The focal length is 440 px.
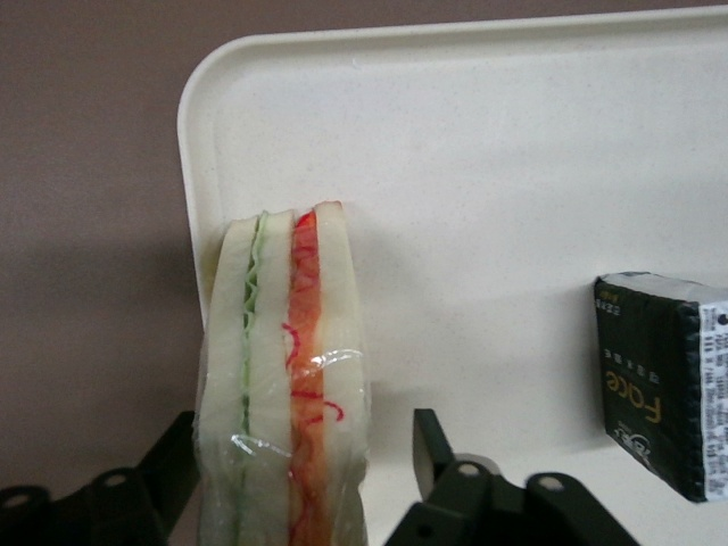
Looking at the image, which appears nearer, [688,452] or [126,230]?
[688,452]

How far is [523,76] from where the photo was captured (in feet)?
0.588

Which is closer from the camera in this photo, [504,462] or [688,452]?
[688,452]

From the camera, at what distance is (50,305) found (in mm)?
188

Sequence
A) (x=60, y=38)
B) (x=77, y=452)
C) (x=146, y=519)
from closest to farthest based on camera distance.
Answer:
(x=146, y=519), (x=60, y=38), (x=77, y=452)

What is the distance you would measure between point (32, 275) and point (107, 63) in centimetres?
9.4

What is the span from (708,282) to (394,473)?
0.538 feet

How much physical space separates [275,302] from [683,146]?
18.0 cm

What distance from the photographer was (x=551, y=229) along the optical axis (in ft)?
0.617

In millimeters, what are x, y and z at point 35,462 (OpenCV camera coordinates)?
(-150, 83, 198)

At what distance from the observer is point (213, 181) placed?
0.593 ft

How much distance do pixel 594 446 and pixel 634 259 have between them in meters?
0.088

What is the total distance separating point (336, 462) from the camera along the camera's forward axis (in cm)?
11.6

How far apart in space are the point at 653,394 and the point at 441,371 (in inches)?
3.13

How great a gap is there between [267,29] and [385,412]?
6.64 inches

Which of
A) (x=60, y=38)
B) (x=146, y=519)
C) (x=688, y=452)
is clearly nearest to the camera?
(x=146, y=519)

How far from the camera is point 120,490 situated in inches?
4.03

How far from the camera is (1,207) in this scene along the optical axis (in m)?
0.182

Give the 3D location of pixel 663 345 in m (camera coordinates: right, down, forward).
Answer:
(0.101, 0.023, 0.149)

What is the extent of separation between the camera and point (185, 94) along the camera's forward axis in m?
0.173

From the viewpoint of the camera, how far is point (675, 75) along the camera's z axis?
18.1cm

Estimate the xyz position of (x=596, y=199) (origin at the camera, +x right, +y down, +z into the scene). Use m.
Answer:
(0.098, -0.034, 0.187)

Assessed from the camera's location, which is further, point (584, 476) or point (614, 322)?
point (584, 476)
